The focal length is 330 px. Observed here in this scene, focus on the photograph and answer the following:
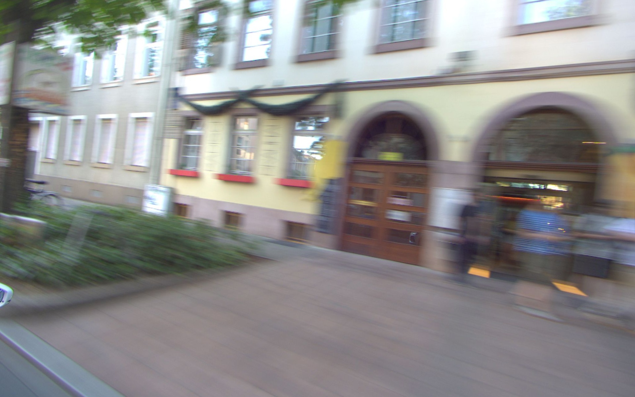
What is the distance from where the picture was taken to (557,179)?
7839 millimetres

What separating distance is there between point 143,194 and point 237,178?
5061mm

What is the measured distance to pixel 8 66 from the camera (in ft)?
15.3

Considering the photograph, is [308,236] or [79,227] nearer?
[79,227]

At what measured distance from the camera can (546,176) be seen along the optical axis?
7.93 meters

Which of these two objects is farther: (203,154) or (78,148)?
(78,148)

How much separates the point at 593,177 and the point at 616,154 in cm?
169

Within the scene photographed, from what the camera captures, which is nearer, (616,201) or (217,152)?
(616,201)

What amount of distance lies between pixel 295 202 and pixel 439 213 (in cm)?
397

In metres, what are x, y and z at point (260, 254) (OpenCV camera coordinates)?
(-1.25, 0.97, 7.01)

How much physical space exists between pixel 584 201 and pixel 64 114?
1184 centimetres

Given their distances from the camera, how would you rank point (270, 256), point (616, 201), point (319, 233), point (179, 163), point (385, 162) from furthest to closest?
point (179, 163), point (319, 233), point (385, 162), point (270, 256), point (616, 201)

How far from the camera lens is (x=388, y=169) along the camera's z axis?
27.6 feet

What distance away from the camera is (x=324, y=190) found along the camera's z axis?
8.92 meters

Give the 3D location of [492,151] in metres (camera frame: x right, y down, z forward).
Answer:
(5.18, -1.62, 9.74)

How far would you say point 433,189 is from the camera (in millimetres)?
7878

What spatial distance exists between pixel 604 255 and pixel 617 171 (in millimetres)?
2388

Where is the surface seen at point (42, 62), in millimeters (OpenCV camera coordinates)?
(-4079, -2055, 4823)

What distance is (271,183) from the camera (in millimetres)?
9895

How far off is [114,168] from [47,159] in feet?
19.8

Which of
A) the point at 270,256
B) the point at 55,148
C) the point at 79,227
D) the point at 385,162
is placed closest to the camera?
the point at 79,227

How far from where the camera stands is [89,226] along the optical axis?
5.10 m

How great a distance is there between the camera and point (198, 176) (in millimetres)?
11319
